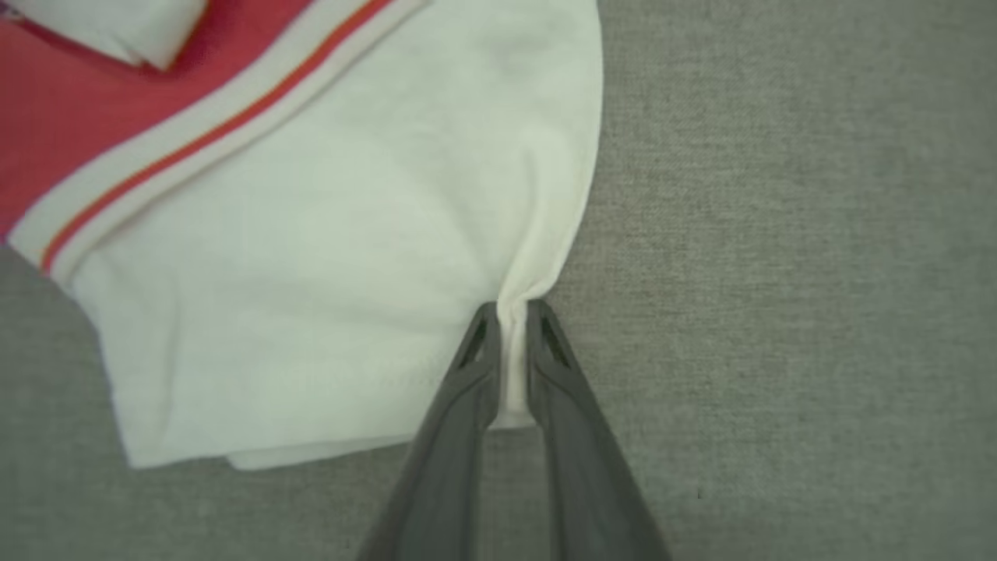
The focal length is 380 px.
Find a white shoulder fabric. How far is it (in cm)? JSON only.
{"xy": [282, 294], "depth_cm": 8.9}
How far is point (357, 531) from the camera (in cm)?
9.0
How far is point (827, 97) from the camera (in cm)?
10.5
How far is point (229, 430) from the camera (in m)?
0.09
